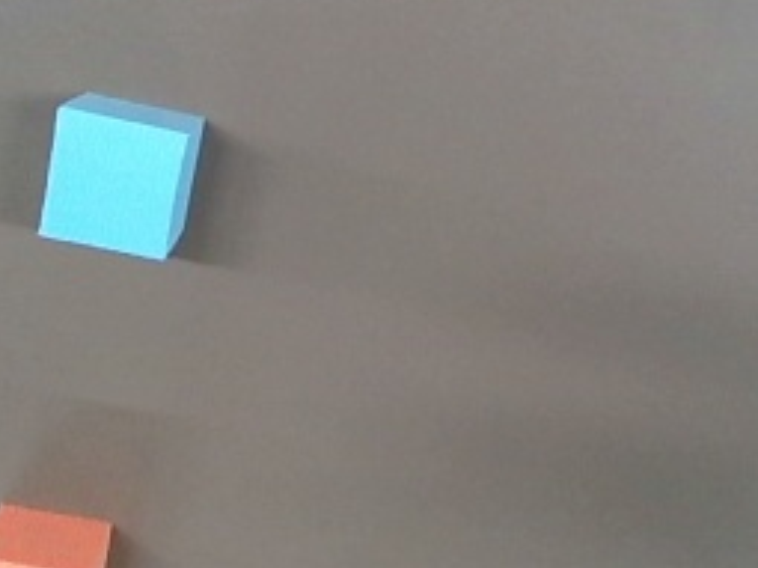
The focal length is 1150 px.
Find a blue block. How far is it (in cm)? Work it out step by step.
Pixel: (123, 162)
Opposite edges: (50, 162), (187, 189)
Apparent size = √((187 - 50)² + (189 - 162)²) = 140 px
Actual size ≈ 6.2 cm
Depth = focal length × actual size / apparent size = 1150 × 6.2 / 140 = 50.9 cm
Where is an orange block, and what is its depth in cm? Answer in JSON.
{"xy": [37, 563], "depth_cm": 56.8}
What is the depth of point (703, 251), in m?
0.613
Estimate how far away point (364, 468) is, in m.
0.625
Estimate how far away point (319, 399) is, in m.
0.615
